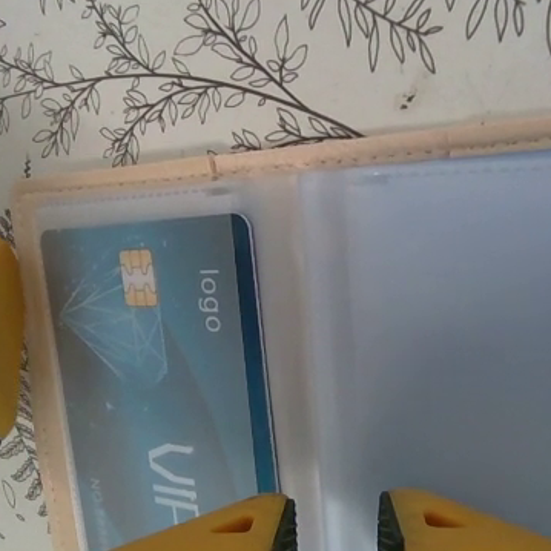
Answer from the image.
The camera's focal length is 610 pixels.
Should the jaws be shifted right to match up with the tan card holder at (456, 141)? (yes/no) Yes.
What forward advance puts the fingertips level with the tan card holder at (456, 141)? 2.4 centimeters.
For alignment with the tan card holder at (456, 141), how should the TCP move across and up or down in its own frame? Right: 1.8 centimeters, up: 5.3 centimeters.
